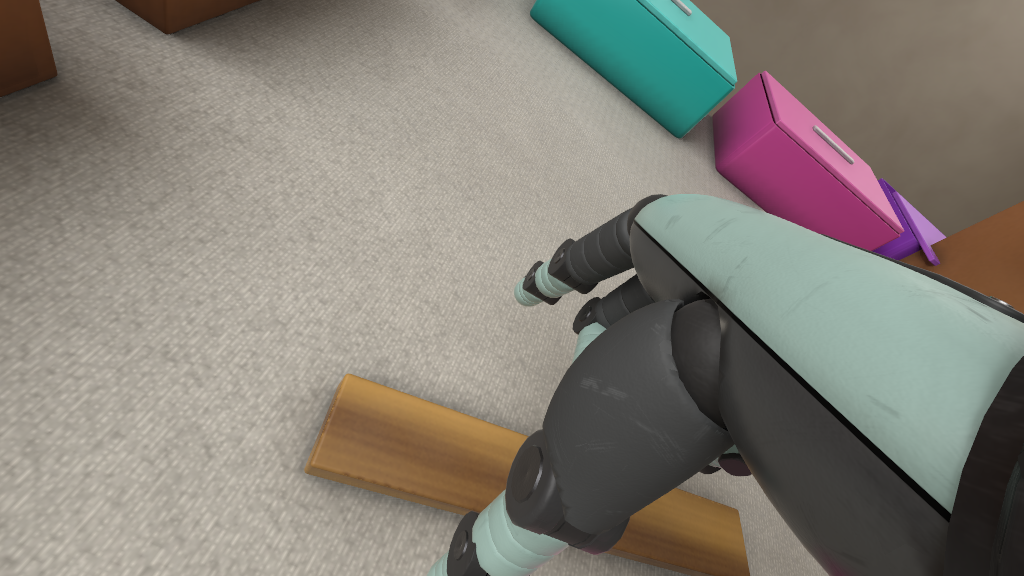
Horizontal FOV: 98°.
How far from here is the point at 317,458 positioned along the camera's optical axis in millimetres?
191

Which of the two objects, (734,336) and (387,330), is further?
(387,330)

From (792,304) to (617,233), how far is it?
0.243ft

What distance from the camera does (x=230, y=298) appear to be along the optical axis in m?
0.223

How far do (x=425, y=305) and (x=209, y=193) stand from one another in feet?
0.438

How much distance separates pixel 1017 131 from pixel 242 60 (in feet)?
10.327

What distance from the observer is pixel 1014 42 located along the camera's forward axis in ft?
6.129

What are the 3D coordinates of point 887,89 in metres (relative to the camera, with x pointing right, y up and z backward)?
(1.773, 0.937, -2.100)

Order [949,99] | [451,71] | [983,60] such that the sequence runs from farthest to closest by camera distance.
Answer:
[949,99] → [983,60] → [451,71]

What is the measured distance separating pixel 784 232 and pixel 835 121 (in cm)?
282.1

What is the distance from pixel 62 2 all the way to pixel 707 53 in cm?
61.8

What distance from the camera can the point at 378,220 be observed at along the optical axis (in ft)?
0.971

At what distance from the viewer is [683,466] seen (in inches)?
3.00

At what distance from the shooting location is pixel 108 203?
0.216 metres

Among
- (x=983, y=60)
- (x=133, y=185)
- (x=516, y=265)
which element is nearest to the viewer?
(x=133, y=185)

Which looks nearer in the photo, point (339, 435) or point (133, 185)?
point (339, 435)

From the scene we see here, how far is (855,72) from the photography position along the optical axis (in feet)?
6.856

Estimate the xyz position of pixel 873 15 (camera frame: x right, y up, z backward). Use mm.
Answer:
(1571, 1184, -1933)

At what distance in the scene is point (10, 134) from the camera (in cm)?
20.9

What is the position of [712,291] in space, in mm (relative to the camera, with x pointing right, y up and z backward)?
(34, -1, -75)

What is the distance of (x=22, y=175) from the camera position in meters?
0.203

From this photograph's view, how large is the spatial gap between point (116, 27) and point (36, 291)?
0.182 metres

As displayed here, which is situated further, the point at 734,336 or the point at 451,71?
the point at 451,71
